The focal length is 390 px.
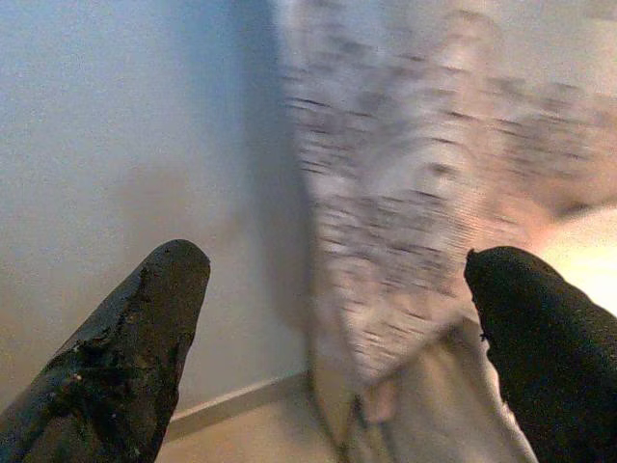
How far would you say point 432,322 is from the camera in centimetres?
29.1

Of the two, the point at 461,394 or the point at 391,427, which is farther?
the point at 391,427

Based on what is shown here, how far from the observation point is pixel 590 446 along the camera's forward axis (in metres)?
0.06

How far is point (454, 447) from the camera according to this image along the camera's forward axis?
0.34 metres

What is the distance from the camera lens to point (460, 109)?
0.679ft

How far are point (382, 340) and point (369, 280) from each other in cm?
5.5

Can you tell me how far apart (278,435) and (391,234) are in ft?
2.38

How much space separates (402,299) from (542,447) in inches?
8.15

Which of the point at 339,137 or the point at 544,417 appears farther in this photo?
the point at 339,137

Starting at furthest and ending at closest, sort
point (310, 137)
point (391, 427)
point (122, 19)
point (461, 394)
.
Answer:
1. point (391, 427)
2. point (461, 394)
3. point (122, 19)
4. point (310, 137)

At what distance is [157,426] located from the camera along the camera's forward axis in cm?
6.8

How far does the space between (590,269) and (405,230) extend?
179 millimetres

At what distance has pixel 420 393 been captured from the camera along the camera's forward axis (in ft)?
1.22

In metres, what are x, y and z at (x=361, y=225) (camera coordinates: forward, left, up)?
(0.247, -0.033, 0.002)

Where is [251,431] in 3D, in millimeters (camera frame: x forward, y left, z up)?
(821, 118, -423)

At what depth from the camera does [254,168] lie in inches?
15.91

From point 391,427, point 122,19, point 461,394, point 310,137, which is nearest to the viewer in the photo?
point 310,137

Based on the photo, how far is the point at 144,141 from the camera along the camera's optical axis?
0.34 m

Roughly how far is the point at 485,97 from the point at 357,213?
0.10 m

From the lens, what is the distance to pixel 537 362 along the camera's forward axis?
0.07 metres

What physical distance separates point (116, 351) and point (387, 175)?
18.5 cm

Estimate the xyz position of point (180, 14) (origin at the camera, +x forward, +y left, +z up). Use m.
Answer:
(0.279, 0.090, 0.152)

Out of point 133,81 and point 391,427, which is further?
point 391,427
